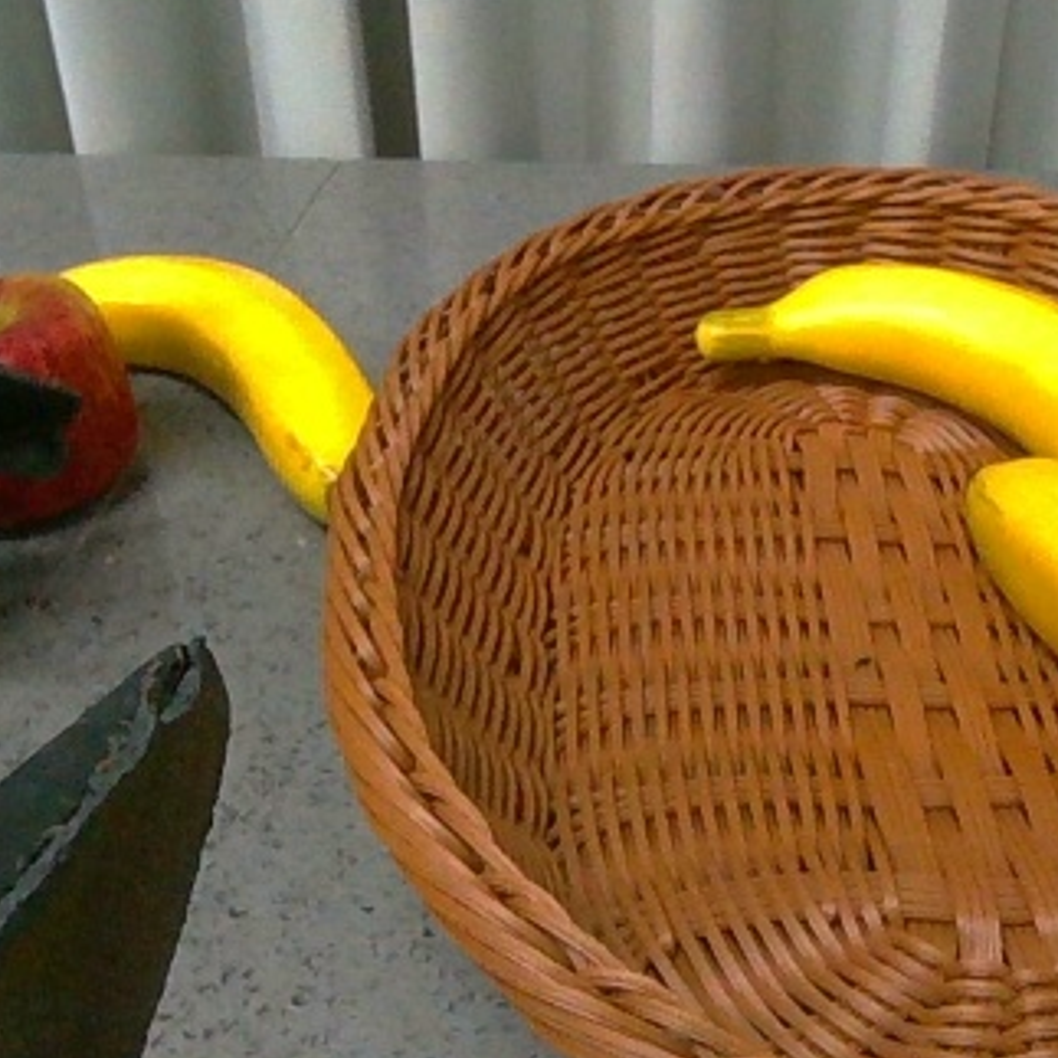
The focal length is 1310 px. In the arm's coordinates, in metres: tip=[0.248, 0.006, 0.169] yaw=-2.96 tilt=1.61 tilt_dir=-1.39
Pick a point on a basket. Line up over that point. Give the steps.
Basket: pixel (712, 745)
Spot straight below the gripper: below the picture
Error right in the picture ≈ 0.011 m
Error up in the picture ≈ 0.140 m
Picture right, in the arm's axes = (cos(yaw), sin(yaw)) = (cos(-2.96), sin(-2.96)) = (-0.984, -0.181)
Picture up, in the arm's axes = (-sin(yaw), cos(yaw)) = (0.181, -0.984)
Move = error right · picture right + error up · picture up = 0.011 · (-0.984, -0.181) + 0.140 · (0.181, -0.984) = (0.015, -0.140) m
New position = tip + move = (0.248, 0.006) + (0.015, -0.140) = (0.263, -0.134) m
Distance to move = √(0.015² + (-0.140)²) = 0.141 m
Already lined up (within 0.02 m)? 0.141 ≥ 0.02, so no
